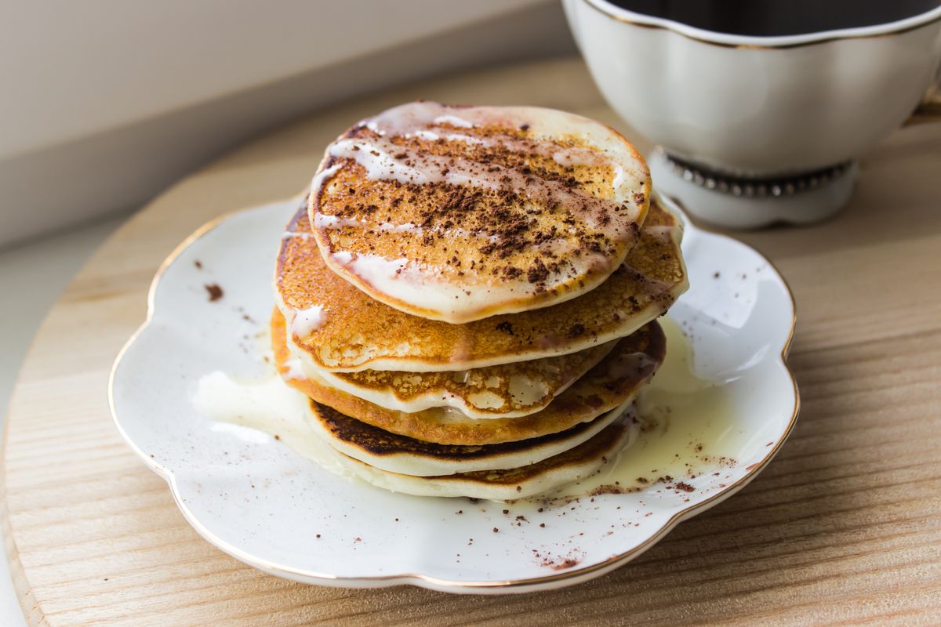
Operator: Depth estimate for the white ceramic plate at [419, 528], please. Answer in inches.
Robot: about 14.0 in
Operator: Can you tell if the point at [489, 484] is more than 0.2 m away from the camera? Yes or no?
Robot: yes
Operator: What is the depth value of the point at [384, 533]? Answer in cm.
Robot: about 35.6 cm
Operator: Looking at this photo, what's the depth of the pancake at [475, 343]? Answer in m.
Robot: about 0.347 m
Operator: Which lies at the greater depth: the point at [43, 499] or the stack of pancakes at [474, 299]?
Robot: the point at [43, 499]
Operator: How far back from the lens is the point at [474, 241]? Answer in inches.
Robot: about 13.9 in
